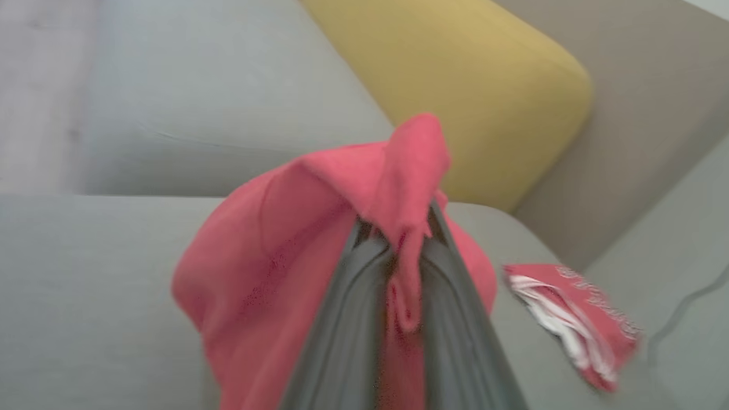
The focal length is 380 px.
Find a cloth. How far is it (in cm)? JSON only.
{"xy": [567, 303], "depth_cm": 54.5}
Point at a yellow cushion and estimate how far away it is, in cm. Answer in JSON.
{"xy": [448, 58], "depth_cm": 87.6}
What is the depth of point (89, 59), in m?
1.098
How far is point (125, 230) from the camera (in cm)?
34.3
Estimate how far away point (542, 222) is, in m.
0.997
